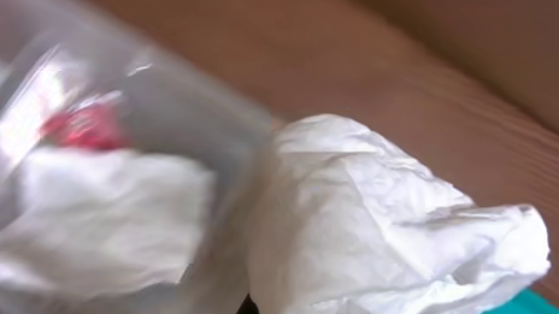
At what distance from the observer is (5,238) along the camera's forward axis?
0.924 ft

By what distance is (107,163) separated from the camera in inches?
11.65

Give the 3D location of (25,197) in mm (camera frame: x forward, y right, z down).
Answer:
(313, -207, 34)

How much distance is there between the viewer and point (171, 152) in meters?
0.35

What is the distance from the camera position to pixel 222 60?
372 millimetres

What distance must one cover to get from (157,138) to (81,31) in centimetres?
11.2

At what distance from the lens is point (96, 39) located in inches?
13.49

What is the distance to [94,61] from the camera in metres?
0.35

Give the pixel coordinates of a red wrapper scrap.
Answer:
(80, 130)

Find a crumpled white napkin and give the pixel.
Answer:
(392, 258)

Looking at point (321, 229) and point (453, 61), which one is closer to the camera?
point (321, 229)

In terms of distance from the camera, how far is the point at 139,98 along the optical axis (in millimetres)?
353

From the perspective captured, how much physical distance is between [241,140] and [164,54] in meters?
0.11

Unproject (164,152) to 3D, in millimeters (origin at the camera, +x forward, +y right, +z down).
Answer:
(348, -103, -4)

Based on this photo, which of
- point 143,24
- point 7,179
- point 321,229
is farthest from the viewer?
point 143,24

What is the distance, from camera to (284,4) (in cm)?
38.8

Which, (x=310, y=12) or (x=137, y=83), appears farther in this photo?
(x=310, y=12)

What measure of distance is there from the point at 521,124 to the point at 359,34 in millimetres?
187
